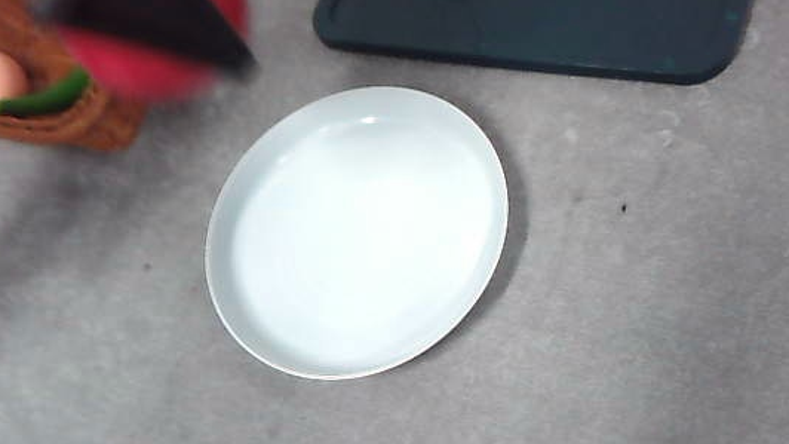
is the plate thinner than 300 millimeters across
Yes
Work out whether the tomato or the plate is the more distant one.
plate
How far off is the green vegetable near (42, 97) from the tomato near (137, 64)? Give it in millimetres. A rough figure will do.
241
